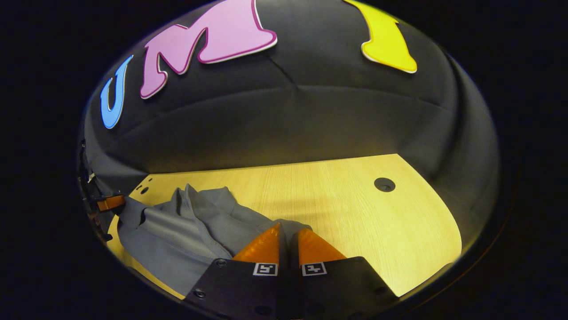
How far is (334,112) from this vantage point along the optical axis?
0.27m

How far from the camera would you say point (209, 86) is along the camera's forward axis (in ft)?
0.69

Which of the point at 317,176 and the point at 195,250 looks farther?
the point at 317,176

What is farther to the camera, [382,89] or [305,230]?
[382,89]

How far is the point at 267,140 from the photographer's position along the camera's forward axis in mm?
328

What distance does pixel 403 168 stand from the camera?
0.29 meters

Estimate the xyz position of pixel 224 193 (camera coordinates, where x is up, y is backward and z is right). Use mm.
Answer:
(-77, -298, -137)

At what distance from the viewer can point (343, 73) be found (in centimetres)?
19.8

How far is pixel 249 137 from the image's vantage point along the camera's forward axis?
1.042 ft

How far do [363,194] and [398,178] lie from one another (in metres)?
0.12

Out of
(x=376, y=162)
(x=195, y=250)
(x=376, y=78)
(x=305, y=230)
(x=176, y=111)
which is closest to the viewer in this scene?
(x=305, y=230)

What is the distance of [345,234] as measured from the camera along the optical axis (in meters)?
0.19

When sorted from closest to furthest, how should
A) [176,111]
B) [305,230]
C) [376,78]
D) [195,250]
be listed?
[305,230]
[195,250]
[376,78]
[176,111]

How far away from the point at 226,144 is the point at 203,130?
2.92 inches

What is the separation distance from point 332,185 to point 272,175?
151 millimetres

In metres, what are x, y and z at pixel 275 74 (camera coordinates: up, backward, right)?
(0.180, -0.205, -0.017)

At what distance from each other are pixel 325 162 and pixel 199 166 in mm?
389

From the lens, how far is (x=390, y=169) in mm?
300

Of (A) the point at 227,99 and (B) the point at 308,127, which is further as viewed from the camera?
(B) the point at 308,127

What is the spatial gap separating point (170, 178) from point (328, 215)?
0.56 m

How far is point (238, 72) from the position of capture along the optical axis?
7.74 inches

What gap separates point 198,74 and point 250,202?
0.33 metres

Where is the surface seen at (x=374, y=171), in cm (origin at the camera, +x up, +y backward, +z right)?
(-2.3, -30.7, 22.4)
